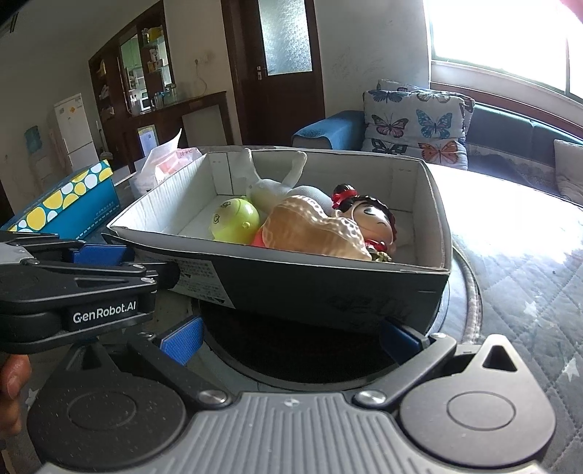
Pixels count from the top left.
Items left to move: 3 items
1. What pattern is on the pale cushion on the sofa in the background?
butterflies
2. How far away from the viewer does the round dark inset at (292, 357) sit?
181 millimeters
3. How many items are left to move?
There are 3 items left to move.
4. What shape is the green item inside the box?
It is round, like a ball or an apple.
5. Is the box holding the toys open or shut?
open
